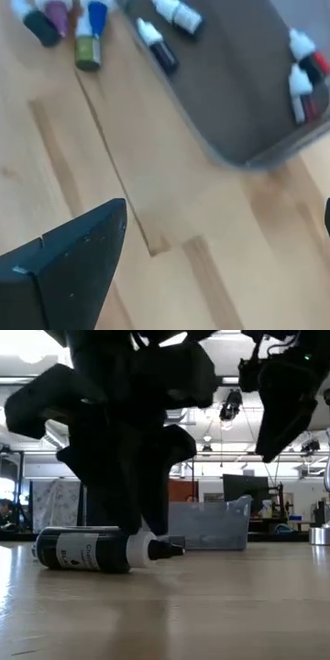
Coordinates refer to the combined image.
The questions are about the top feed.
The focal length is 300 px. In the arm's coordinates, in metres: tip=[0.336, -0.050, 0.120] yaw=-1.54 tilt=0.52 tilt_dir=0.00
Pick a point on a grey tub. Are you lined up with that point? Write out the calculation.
Grey tub: at (281, 92)
Going straight down, the gripper lands at: (215, 215)
Offset right in the image ≈ 0.056 m
Offset up in the image ≈ 0.104 m
Image right, in the arm's axes = (cos(yaw), sin(yaw)) = (cos(-1.54), sin(-1.54)) = (0.031, -1.000)
Image up, in the arm's axes = (-sin(yaw), cos(yaw)) = (1.000, 0.031)
Move = offset right × image right + offset up × image up = 0.056 × (0.031, -1.000) + 0.104 × (1.000, 0.031) = (0.106, -0.053) m
Target = tip + move = (0.336, -0.050) + (0.106, -0.053) = (0.442, -0.103) m
Distance to move = √(0.106² + (-0.053)²) = 0.119 m
Lined up (within 0.02 m)? 0.119 ≥ 0.02, so no
